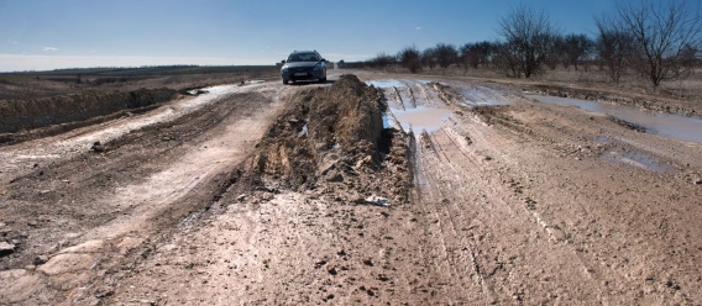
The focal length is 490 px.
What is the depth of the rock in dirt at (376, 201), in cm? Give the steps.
Edges: (364, 198), (390, 205)
Physical size ≈ 28.9 cm
Apparent size = √((390 − 364)² + (205 − 198)²) = 27 px
Depth = focal length × physical size ÷ apparent size = 490 × 28.9 ÷ 27 = 524.5 cm
